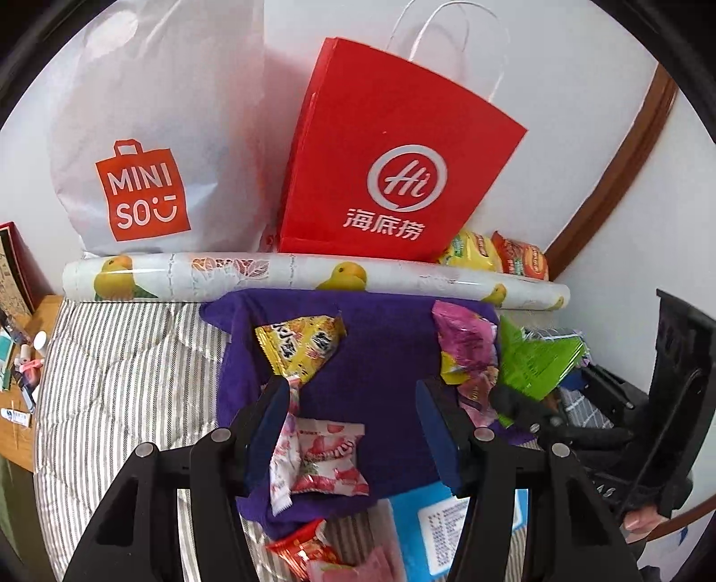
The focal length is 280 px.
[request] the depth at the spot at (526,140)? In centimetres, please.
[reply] Approximately 33.8 centimetres.
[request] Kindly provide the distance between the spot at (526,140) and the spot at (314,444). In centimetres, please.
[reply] roughly 54.4 centimetres
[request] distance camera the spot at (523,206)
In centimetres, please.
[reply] Roughly 47.0 centimetres.
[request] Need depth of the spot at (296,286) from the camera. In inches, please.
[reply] Its depth is about 10.7 inches.
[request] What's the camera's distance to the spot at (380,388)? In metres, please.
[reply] 0.278 metres or so.
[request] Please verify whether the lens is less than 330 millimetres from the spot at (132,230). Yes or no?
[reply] yes
